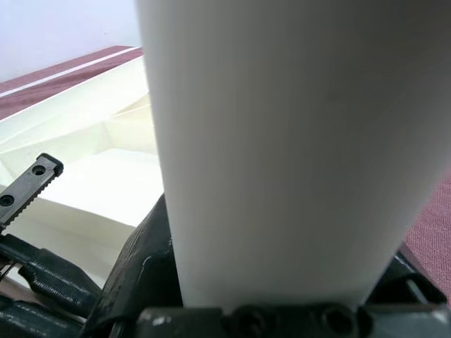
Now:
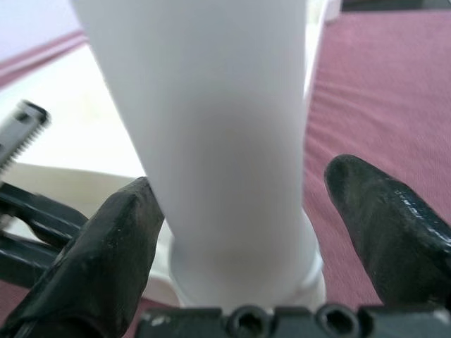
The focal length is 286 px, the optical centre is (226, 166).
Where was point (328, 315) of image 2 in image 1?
on the gripper
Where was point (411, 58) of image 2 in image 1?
hidden
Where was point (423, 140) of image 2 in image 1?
hidden
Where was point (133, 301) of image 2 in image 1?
on the gripper
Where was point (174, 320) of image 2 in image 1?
on the gripper
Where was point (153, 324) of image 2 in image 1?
on the gripper
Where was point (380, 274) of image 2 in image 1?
on the gripper
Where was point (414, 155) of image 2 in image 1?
hidden
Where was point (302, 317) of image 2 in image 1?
on the gripper
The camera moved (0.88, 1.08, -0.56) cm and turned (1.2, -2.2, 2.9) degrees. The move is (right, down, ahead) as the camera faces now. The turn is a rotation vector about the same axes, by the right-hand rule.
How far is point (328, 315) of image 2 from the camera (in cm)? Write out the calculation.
In image 1: it moves with the camera, so can't triangulate
Depth ≈ 5.3 cm
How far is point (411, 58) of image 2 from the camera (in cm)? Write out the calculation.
In image 1: hidden, so can't triangulate
Depth ≈ 36.6 cm
